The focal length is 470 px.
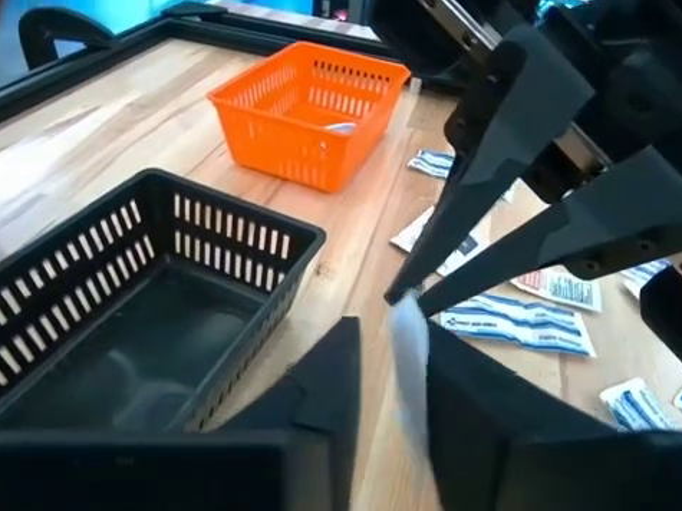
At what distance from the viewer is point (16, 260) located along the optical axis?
207 millimetres

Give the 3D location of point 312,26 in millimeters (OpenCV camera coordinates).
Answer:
(-39, -314, 639)

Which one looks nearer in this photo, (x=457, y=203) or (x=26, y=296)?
(x=457, y=203)

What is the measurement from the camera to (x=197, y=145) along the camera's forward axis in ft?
1.312

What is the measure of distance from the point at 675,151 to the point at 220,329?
21.5 centimetres

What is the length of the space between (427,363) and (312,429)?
36 millimetres

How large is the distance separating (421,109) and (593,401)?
350 mm

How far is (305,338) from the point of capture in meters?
0.257

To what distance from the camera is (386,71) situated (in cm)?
42.6

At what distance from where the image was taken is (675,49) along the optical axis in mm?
119

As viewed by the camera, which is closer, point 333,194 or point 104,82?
point 333,194

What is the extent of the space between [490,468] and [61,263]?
0.755 ft

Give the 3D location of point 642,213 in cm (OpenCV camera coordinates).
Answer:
(8.1, -1.1, 12.3)

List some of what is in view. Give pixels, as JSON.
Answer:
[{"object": "packet", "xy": [407, 362]}]

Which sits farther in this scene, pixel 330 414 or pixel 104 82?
pixel 104 82

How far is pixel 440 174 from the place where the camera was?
39.9 cm

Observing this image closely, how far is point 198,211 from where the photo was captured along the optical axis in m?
0.264

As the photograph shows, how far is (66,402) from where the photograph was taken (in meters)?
0.215
